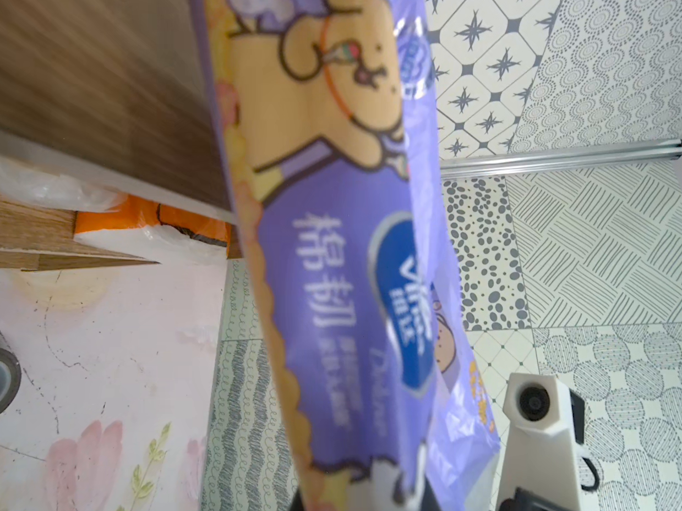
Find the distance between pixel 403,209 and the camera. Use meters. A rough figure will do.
Approximately 0.05 meters.
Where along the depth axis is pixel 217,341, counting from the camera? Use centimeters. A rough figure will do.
Pixel 217,341 sits about 73 centimeters away.
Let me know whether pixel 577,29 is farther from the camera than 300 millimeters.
Yes.
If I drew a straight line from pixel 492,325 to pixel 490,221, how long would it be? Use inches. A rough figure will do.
They're about 8 inches apart.
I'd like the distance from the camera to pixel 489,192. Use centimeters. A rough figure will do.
Its depth is about 80 centimeters.
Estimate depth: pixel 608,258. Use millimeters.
Roughly 694 millimeters.
